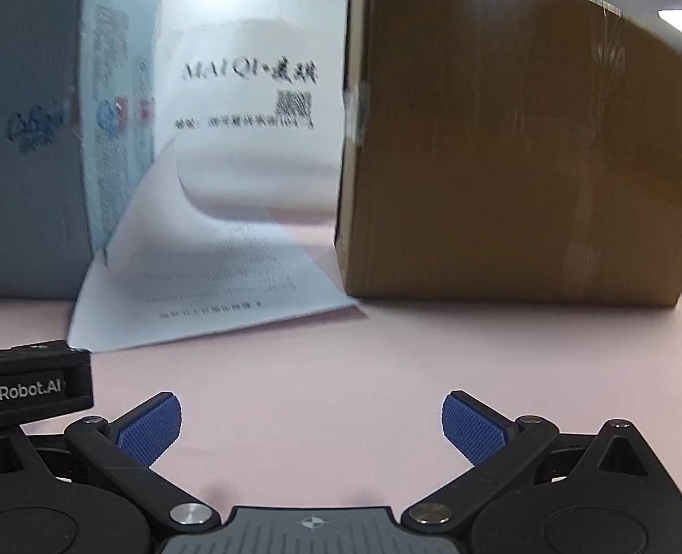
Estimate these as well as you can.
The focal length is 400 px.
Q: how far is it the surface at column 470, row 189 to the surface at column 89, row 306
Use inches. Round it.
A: 11 inches
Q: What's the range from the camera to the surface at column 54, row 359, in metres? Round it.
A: 0.09 metres
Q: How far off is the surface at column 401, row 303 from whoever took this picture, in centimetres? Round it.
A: 32 centimetres
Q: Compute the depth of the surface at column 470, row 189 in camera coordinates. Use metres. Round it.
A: 0.28 metres
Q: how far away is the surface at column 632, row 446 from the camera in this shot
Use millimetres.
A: 70 millimetres
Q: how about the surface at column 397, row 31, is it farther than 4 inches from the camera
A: Yes
